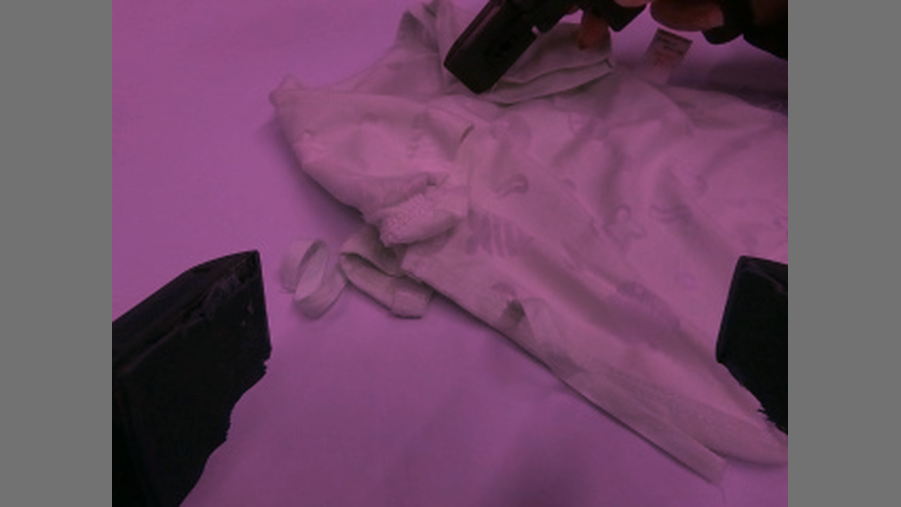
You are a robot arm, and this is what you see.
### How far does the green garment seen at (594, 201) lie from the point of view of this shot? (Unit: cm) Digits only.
19.9

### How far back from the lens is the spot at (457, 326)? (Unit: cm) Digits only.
16.0

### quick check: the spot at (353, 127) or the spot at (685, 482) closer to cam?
spot at (685, 482)

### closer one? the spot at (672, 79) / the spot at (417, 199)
spot at (417, 199)

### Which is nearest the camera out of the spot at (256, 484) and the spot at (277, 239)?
spot at (256, 484)

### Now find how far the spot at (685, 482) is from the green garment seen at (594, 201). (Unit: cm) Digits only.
11.2

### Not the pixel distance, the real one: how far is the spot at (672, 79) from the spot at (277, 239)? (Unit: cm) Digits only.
24.2

